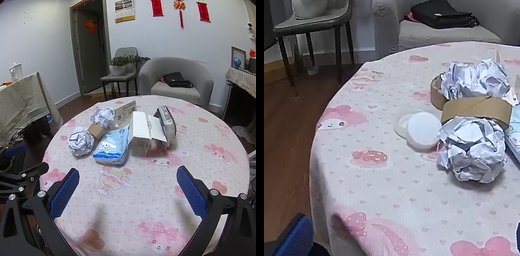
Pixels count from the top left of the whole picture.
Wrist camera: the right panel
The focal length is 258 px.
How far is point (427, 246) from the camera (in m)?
0.144
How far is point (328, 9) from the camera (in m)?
1.326
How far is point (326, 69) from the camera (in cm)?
172.2
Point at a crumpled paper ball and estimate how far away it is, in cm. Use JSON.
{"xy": [471, 151], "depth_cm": 16.6}
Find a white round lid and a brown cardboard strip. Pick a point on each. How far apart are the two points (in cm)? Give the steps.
White round lid: pixel (421, 129), depth ~ 21.3 cm
Brown cardboard strip: pixel (478, 109), depth ~ 20.4 cm
Difference across the image ~ 4.8 cm
Depth difference = 21.3 - 20.4 = 0.9 cm
Straight-line distance = sqrt(difference across the image**2 + depth difference**2) = sqrt(4.8**2 + 0.9**2) = 4.9 cm
